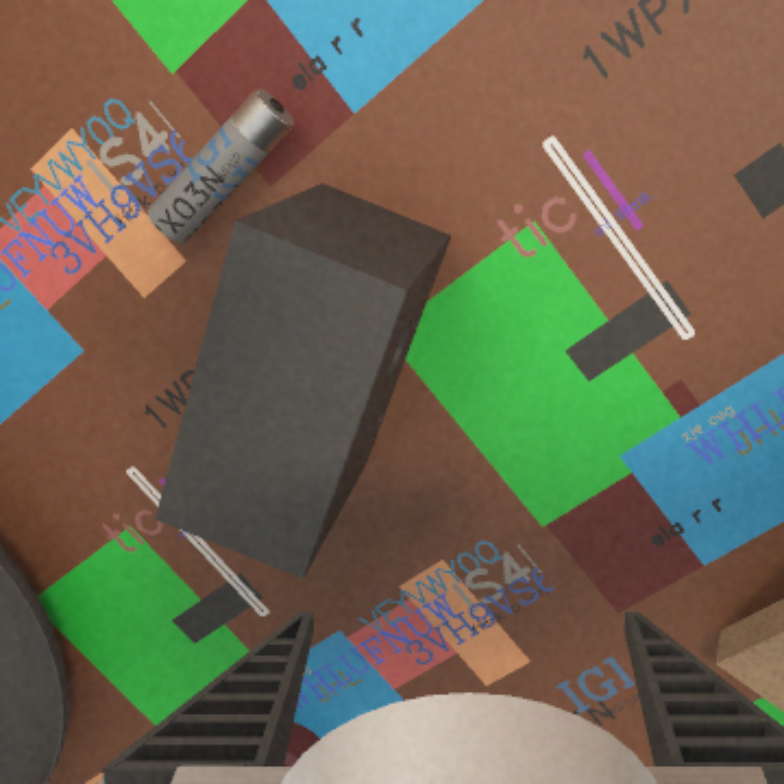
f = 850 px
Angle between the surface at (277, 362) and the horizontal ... 0°
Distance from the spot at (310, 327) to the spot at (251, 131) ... 0.096 metres
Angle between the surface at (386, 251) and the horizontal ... 90°
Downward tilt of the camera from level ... 66°
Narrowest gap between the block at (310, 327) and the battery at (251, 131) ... 0.020 metres
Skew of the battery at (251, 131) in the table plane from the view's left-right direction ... 45°
